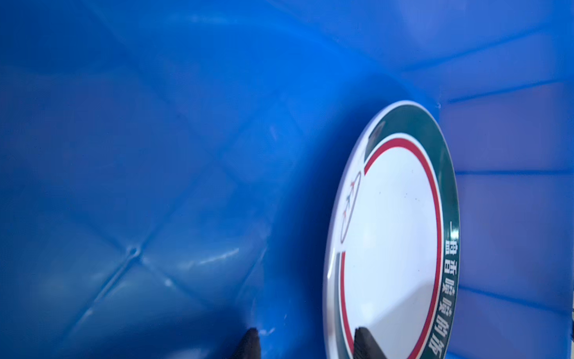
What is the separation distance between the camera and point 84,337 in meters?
0.066

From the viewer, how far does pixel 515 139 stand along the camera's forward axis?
0.194m

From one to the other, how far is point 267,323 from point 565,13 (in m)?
0.175

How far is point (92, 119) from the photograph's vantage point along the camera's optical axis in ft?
0.217

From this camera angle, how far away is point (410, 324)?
171mm

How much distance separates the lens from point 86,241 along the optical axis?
0.215 ft

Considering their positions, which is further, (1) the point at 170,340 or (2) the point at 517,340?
(2) the point at 517,340

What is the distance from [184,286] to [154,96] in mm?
51

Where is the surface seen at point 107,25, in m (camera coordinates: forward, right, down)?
(0.067, -0.042, -0.034)

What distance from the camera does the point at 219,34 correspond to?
0.084 metres

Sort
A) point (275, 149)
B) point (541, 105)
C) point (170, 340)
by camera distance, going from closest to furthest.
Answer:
1. point (170, 340)
2. point (275, 149)
3. point (541, 105)

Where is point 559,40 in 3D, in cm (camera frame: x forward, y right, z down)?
(12.6, 14.0, -6.6)

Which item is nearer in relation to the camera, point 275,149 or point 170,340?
point 170,340

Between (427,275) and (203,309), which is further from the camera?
(427,275)

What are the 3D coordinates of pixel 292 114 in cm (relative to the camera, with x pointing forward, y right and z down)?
(10.5, 0.3, -2.4)

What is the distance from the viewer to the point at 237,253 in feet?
0.302

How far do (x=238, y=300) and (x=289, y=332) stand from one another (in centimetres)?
3.4

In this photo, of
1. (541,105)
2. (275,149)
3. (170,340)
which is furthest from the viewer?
(541,105)

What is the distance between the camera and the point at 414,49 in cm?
13.5

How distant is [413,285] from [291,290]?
11.7 centimetres

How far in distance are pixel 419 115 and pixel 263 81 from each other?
10.8 cm

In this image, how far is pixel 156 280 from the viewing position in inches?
2.99
